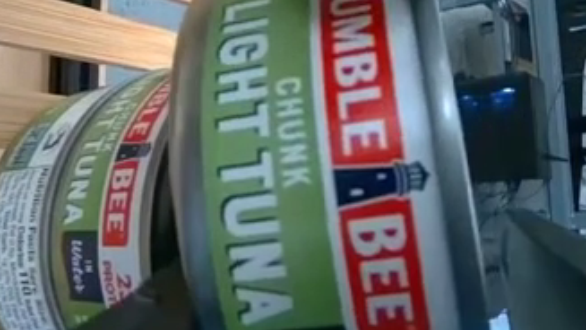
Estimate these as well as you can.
What move in the gripper's own frame would carry the fingertips to the tuna can at (318,169)? Reply in plain English.
Answer: 1.1 cm left, 2.6 cm up and 2.6 cm back to reach the tuna can at (318,169).
